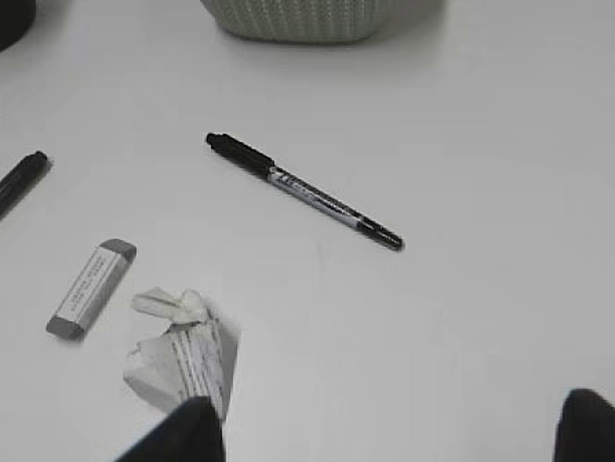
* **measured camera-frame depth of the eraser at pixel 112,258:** 37.4 centimetres.
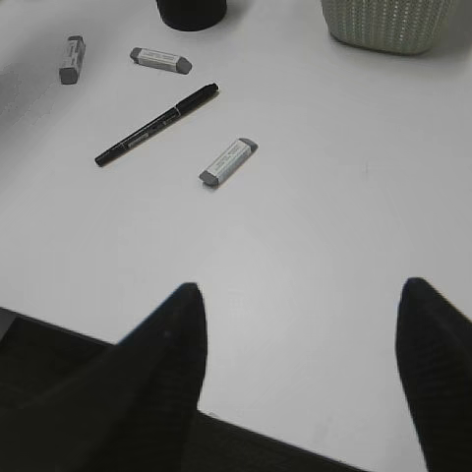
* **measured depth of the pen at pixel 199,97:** 47.9 centimetres.
